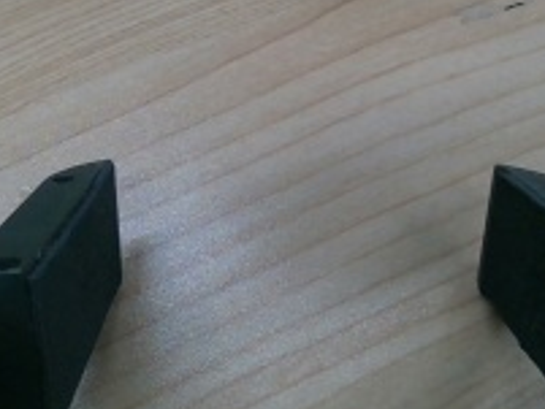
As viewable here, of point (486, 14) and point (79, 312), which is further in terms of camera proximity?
point (486, 14)

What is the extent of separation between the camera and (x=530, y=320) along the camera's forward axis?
0.270ft

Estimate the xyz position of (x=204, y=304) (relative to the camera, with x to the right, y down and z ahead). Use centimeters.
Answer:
(-1.2, 1.8, 10.6)

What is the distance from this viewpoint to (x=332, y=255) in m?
0.111

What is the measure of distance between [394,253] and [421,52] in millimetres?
50

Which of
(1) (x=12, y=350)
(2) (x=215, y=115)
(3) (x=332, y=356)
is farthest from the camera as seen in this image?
(2) (x=215, y=115)

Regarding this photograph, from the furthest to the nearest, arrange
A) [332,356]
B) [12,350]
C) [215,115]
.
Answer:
1. [215,115]
2. [332,356]
3. [12,350]

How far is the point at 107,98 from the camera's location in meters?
0.123

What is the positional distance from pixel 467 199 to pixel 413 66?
0.110 ft

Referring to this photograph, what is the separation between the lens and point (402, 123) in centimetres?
12.5

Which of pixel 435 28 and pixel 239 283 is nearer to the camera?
pixel 239 283

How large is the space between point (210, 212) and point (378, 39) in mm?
58

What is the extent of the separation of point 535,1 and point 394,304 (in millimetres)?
86

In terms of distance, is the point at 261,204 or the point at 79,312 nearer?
the point at 79,312

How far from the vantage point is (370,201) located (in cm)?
11.6

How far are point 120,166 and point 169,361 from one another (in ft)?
0.131

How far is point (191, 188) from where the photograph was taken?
11.5 cm

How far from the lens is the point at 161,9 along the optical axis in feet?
0.443

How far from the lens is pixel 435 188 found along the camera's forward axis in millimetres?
118

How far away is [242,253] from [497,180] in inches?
1.82

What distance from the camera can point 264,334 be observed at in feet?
0.340

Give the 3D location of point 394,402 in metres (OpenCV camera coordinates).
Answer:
(0.020, 0.033, 0.100)

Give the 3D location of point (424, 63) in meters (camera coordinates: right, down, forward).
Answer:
(0.034, -0.032, 0.132)
